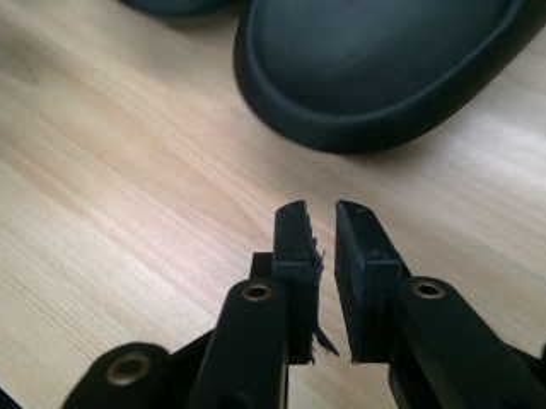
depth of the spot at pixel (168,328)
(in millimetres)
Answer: approx. 158 mm
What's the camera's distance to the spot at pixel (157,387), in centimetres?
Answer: approx. 5.2 cm
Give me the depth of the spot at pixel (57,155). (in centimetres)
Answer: approx. 18.3 cm
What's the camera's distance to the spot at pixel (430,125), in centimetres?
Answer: approx. 11.7 cm
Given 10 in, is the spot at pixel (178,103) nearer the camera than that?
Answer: yes
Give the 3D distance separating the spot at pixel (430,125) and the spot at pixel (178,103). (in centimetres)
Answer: approx. 11.2 cm
